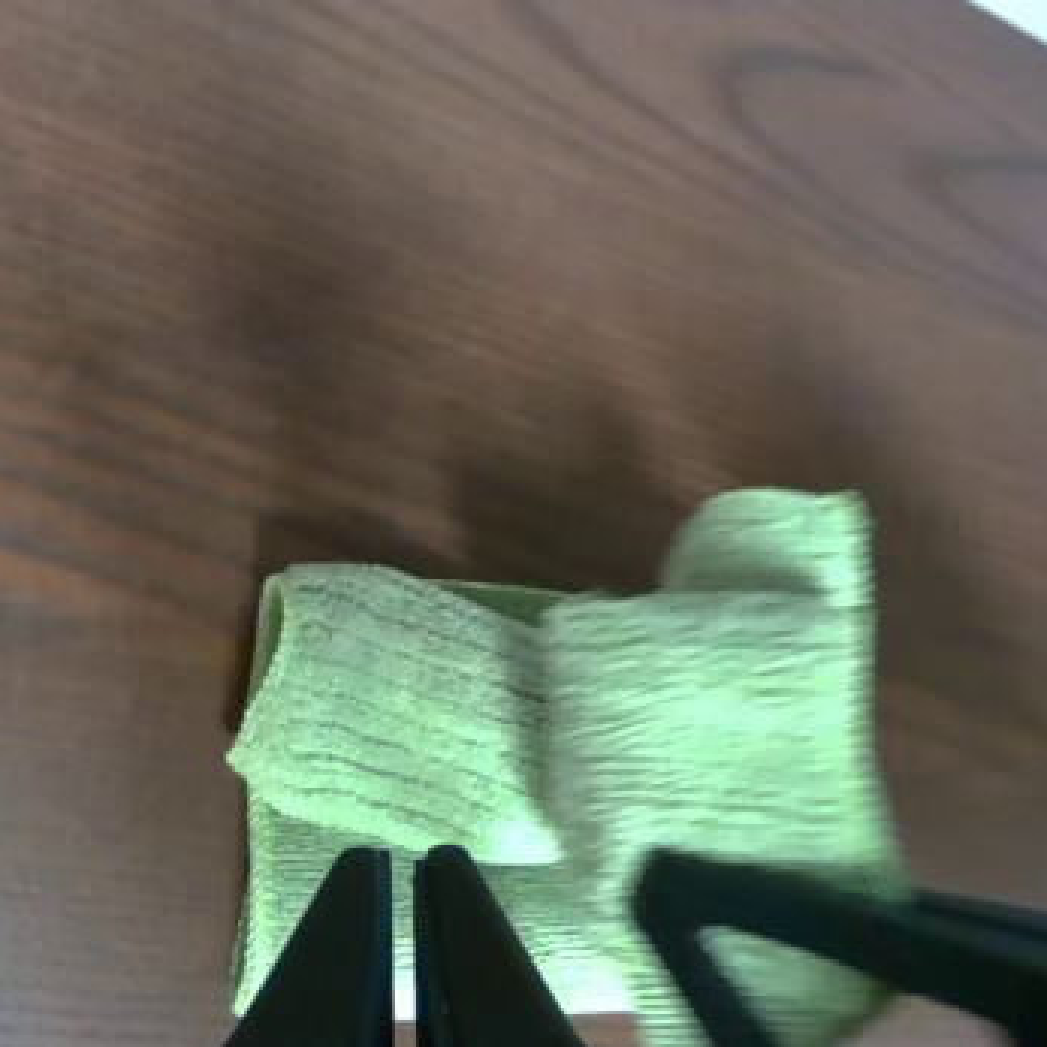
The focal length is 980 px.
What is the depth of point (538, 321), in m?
0.308
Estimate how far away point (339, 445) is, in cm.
27.4
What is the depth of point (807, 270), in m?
0.360
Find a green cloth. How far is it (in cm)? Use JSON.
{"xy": [550, 728], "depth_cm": 20.7}
